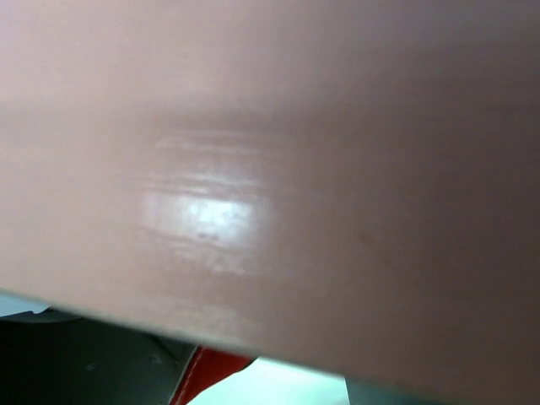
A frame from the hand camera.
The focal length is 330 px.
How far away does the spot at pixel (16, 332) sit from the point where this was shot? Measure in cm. About 5.2 centimetres
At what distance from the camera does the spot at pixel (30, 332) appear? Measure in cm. About 5.5 centimetres
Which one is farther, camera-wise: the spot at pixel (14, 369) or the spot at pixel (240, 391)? The spot at pixel (240, 391)
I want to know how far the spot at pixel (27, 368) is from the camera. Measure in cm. About 5.7 centimetres
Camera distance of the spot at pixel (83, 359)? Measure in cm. About 6.9 centimetres
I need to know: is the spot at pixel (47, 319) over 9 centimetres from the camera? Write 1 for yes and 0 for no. 0
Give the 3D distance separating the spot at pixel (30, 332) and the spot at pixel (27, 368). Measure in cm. About 0.7 centimetres
